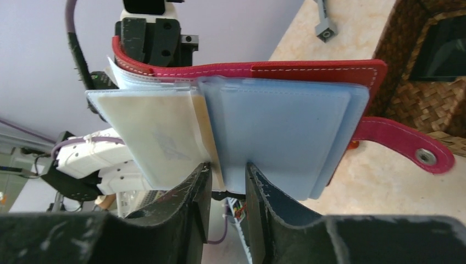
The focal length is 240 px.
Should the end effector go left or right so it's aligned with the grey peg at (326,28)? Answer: Right.
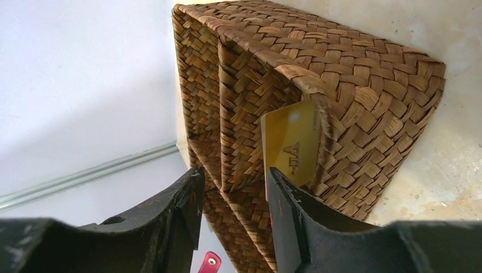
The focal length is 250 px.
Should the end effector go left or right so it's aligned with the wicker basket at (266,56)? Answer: Right.
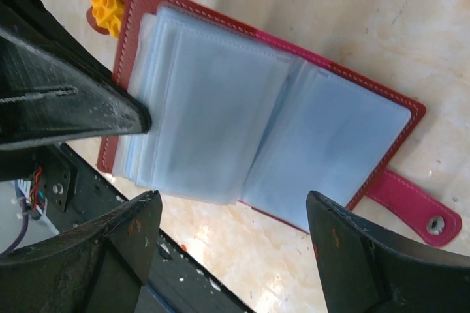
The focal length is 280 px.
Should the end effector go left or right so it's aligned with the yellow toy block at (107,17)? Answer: Left.
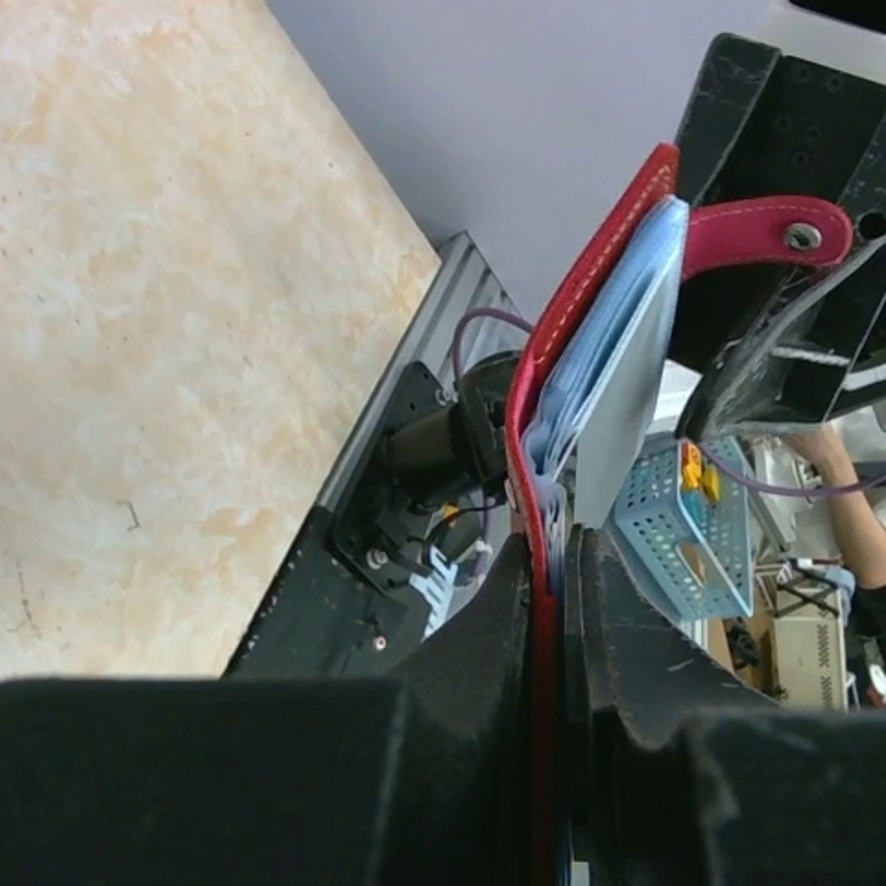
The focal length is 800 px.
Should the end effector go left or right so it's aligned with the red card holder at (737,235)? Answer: Right.
